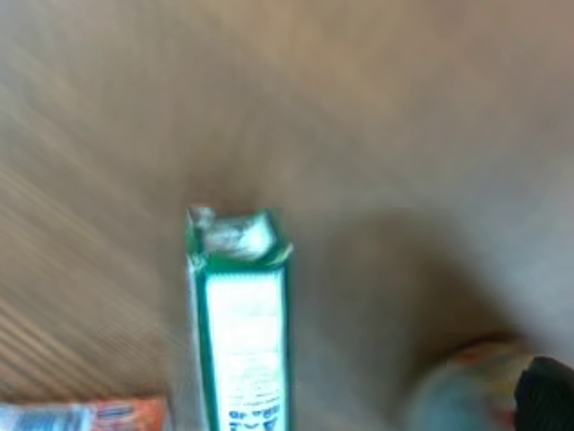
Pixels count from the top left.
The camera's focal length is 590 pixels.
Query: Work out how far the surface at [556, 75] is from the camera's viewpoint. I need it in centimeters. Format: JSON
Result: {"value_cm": 17.2}
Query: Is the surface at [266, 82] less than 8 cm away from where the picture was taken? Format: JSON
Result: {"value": false}
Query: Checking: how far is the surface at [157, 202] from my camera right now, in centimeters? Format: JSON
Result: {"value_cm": 17.8}
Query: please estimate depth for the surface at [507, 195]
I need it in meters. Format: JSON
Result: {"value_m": 0.187}
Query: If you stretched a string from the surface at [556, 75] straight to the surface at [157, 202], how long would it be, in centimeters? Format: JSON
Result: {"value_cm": 12.0}
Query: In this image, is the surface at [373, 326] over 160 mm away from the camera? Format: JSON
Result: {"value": true}
